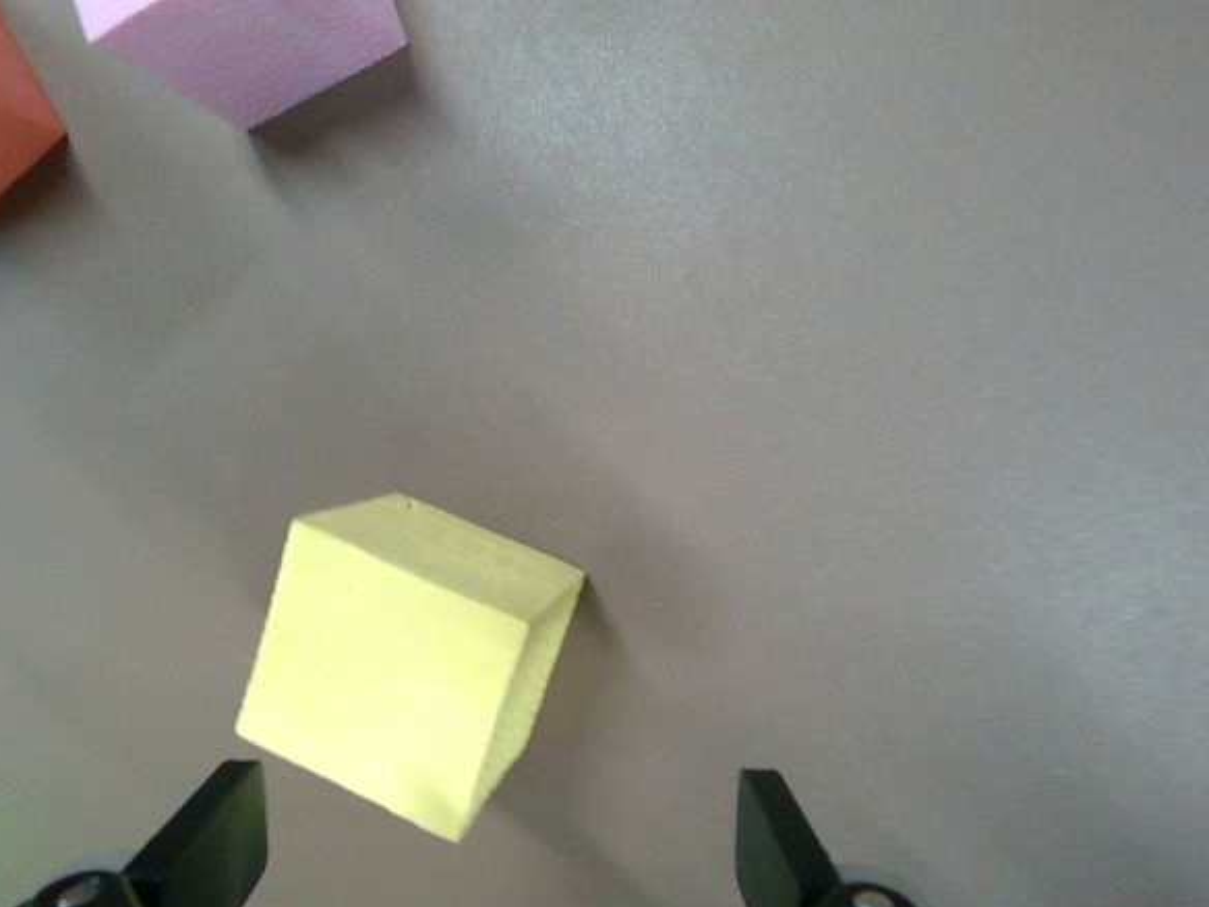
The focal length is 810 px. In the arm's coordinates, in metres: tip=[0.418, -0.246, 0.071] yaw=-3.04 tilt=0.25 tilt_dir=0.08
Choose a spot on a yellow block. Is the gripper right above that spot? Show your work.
Yellow block: pixel (413, 659)
Where the gripper would land: (584, 692)
Gap right in the picture ≈ -0.027 m
Gap up in the picture ≈ 0.025 m
Picture right, in the arm's axes = (cos(yaw), sin(yaw)) = (cos(-3.04), sin(-3.04)) = (-0.995, -0.101)
Picture up, in the arm's axes = (-sin(yaw), cos(yaw)) = (0.101, -0.995)
Move = gap right * picture right + gap up * picture up = -0.027 * (-0.995, -0.101) + 0.025 * (0.101, -0.995) = (0.029, -0.022) m
Goal = tip + move = (0.418, -0.246) + (0.029, -0.022) = (0.447, -0.268) m
Distance to move = sqrt(0.029^2 + (-0.022)^2) = 0.036 m
Lined up (within 0.02 m)? 0.036 >= 0.02, so no
